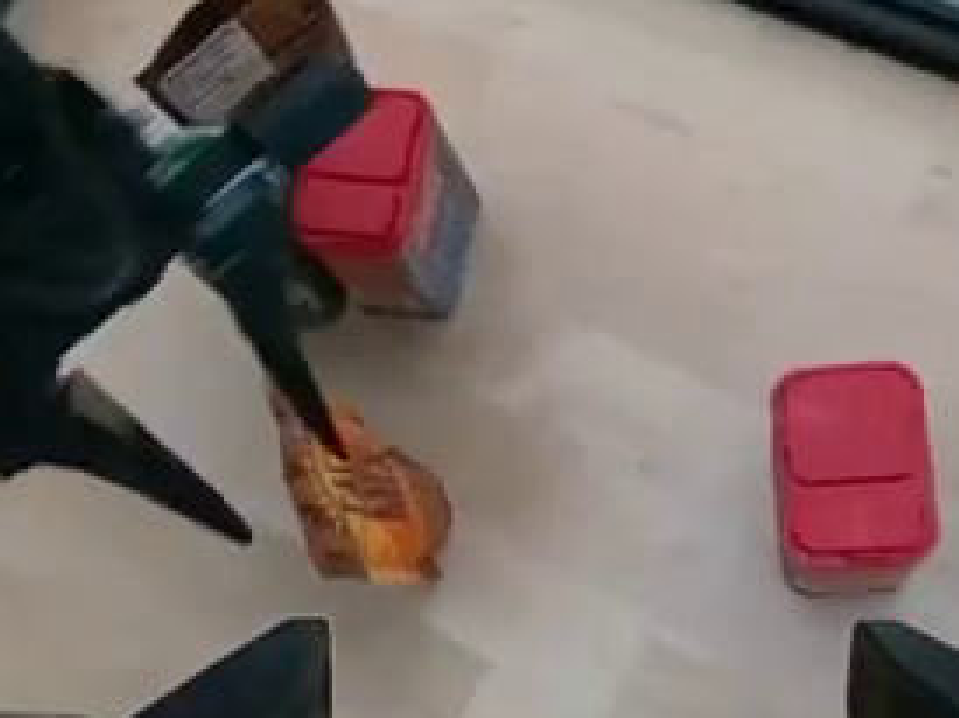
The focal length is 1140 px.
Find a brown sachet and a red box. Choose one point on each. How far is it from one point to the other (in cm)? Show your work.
Brown sachet: at (260, 22), depth ~ 43.0 cm
Red box: at (852, 453), depth ~ 35.9 cm
Offset in the image plane ~ 26.0 cm
Depth offset = 43.0 - 35.9 = 7.1 cm
Total distance = sqrt(offset in the image plane**2 + depth offset**2) = sqrt(26.0**2 + 7.1**2) = 27.0 cm
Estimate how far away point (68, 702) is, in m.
0.496
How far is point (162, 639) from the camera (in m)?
0.492
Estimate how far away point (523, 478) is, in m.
0.469
